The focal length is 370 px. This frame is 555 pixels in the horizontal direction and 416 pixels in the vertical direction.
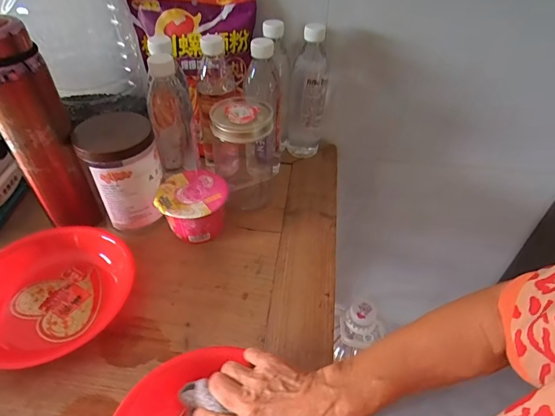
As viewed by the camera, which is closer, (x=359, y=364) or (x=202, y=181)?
(x=359, y=364)

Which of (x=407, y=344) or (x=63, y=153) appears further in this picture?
(x=63, y=153)

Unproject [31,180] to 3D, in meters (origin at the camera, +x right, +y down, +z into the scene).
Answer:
(-0.317, -0.036, 0.483)

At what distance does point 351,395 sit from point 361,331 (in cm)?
58.3

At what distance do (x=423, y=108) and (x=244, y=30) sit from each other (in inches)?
14.85

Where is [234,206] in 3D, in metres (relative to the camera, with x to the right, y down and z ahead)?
(-0.068, -0.002, 0.590)

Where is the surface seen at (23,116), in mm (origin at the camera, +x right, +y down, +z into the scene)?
(-292, -106, 430)

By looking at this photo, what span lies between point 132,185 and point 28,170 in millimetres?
126

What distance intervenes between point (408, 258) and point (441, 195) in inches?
8.96

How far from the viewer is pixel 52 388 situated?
0.393m

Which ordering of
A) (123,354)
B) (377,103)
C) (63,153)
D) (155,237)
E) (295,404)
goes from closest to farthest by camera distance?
(295,404) < (123,354) < (63,153) < (155,237) < (377,103)

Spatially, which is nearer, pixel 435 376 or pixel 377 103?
pixel 435 376

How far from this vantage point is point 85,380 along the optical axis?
1.313ft

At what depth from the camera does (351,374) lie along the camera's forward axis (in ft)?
1.047

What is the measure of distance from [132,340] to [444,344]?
33.4 centimetres

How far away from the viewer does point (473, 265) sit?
97.5cm

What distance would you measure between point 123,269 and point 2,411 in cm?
18.3

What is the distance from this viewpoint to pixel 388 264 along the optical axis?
1017 mm

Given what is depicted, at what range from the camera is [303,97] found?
0.654 meters

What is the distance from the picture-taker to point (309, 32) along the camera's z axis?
0.554 meters

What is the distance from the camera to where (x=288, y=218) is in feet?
1.901

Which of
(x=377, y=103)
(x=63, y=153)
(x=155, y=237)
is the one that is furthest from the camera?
(x=377, y=103)

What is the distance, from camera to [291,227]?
1.866 ft
